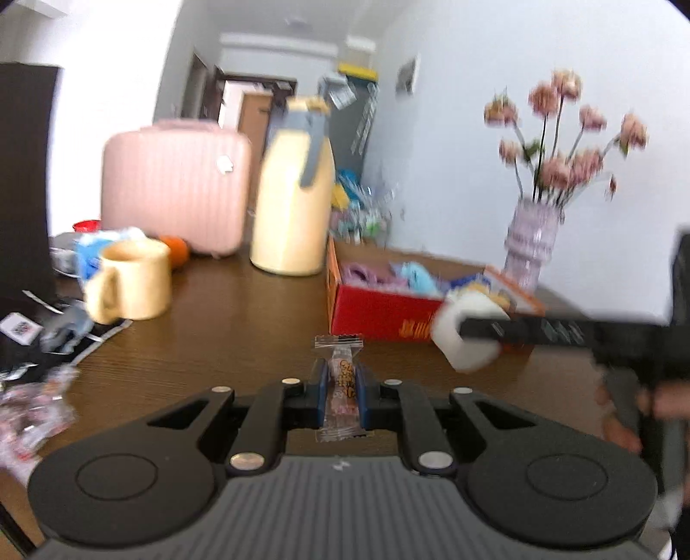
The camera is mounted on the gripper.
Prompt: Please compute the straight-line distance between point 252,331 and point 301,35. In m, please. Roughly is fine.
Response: 4.5

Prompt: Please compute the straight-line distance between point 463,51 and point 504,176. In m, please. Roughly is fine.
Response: 0.9

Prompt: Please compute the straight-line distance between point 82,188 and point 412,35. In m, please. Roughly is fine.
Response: 3.2

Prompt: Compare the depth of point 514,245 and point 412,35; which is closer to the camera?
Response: point 514,245

